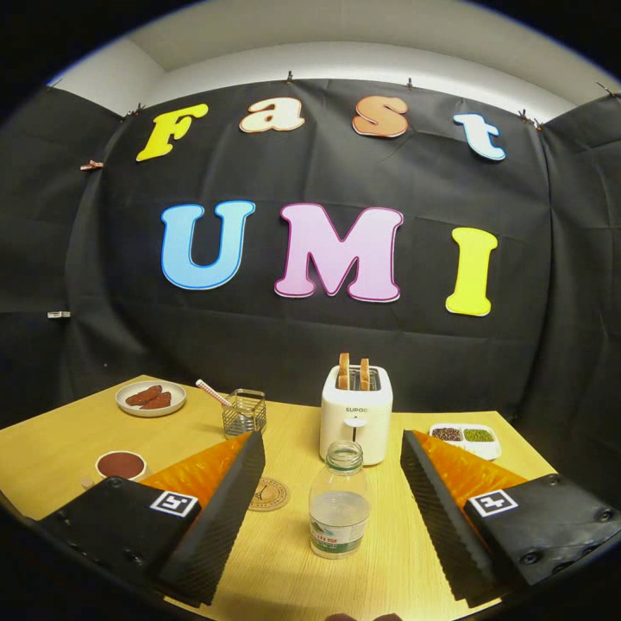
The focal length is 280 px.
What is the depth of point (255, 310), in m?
0.78
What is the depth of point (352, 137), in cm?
73.4
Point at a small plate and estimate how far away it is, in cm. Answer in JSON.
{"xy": [128, 391], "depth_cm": 61.9}
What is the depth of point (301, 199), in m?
0.75
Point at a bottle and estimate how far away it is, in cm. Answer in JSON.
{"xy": [339, 490], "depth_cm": 19.0}
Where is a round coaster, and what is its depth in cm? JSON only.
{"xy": [270, 498], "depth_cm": 32.3}
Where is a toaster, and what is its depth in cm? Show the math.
Pixel: (354, 408)
Opposite edges: (320, 412), (390, 416)
Span in pixels = sqrt((390 - 320)**2 + (416 - 412)**2) = 70 px
Actual span ~ 11.1 cm
Depth = focal length * actual span / span in pixels = 280 * 11.1 / 70 = 44.4 cm
